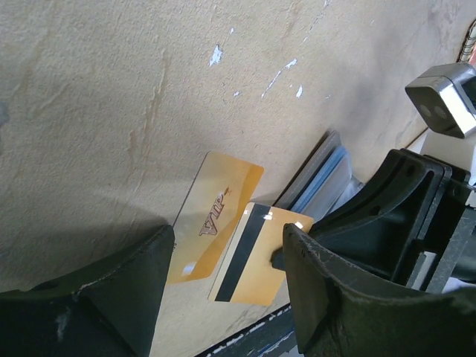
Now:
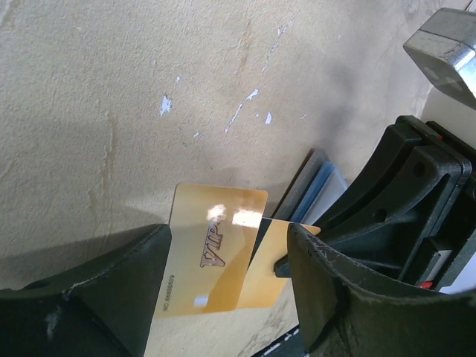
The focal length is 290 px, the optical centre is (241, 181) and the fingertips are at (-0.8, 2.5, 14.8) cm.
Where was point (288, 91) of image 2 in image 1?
[321, 67]
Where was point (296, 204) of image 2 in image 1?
[306, 184]
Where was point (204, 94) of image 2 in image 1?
[251, 53]
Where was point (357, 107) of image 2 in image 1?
[373, 97]
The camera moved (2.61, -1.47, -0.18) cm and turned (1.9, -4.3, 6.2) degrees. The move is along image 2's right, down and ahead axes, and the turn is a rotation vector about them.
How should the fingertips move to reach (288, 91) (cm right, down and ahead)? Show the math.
Match in image 1: (321, 67)
Lens distortion: small
Corrected for the turn = (321, 67) rotated by (-1.9, 4.3, -6.2) degrees = (331, 66)
Disparity in x = 331 − 288 = 43 px
Pixels from centre = 331 − 241 = 90 px
Depth = (focal length × move right − pixels from centre × move ahead) ÷ disparity = (290 × 2.61 − 90 × (-0.18)) ÷ 43 = (756.9 − (-16.2)) ÷ 43 = 773.1 ÷ 43 = 18.0 cm
Right of the camera = (x − centre x) × depth ÷ focal length = (288 − 241) × 18.0 ÷ 290 = 2.9 cm
Down from the camera = (y − centre y) × depth ÷ focal length = (91 − 181) × 18.0 ÷ 290 = -5.6 cm
Offset = (right, down, depth) − fingertips = (2.9, -5.6, 18.0) − (-0.8, 2.5, 14.8) = (3.7, -8.1, 3.2) cm
Between the fingers? no
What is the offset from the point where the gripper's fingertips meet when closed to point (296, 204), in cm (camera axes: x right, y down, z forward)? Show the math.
Match in image 1: (306, 184)
Lens distortion: small
Corrected for the turn = (306, 184) rotated by (-1.9, 4.3, -6.2) degrees = (330, 185)
Disparity in x = 330 − 296 = 34 px
Pixels from centre = 330 − 241 = 89 px
Depth = (focal length × move right − pixels from centre × move ahead) ÷ disparity = (290 × 2.61 − 89 × (-0.18)) ÷ 34 = (756.9 − (-16.02)) ÷ 34 = 772.92 ÷ 34 = 22.7 cm
Right of the camera = (x − centre x) × depth ÷ focal length = (296 − 241) × 22.7 ÷ 290 = 4.3 cm
Down from the camera = (y − centre y) × depth ÷ focal length = (204 − 181) × 22.7 ÷ 290 = 1.8 cm
Offset = (right, down, depth) − fingertips = (4.3, 1.8, 22.7) − (-0.8, 2.5, 14.8) = (5.1, -0.7, 7.9) cm
Between the fingers? no
